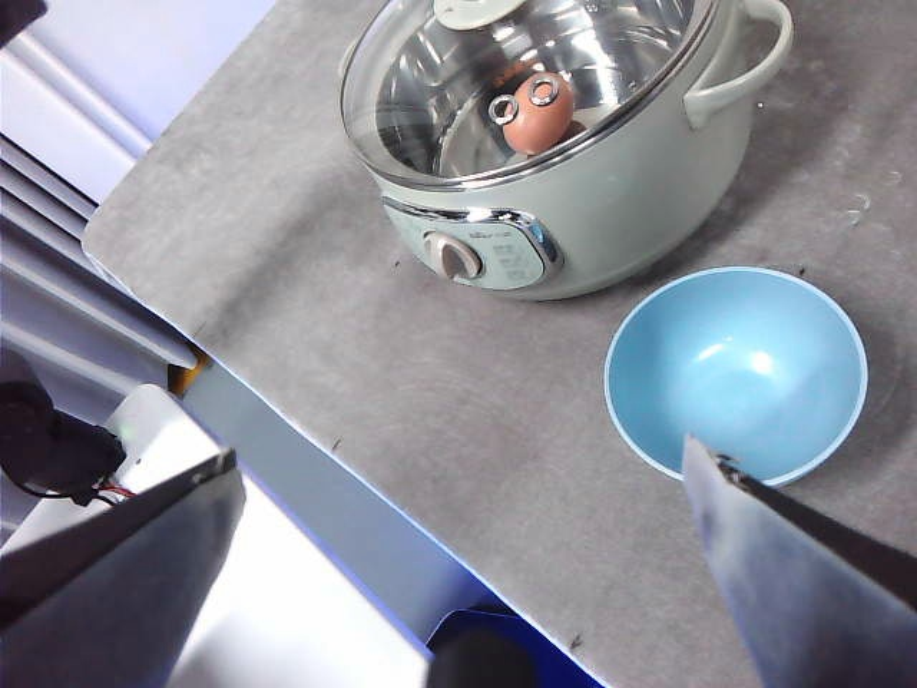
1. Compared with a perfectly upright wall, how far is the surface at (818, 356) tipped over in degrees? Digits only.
29
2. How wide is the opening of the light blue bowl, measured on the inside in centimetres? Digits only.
11
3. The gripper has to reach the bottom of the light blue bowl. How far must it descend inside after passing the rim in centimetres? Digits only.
5
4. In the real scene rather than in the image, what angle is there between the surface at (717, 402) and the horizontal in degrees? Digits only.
2
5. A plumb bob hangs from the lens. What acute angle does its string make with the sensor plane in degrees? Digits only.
51
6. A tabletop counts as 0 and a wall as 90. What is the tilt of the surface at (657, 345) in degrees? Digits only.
64
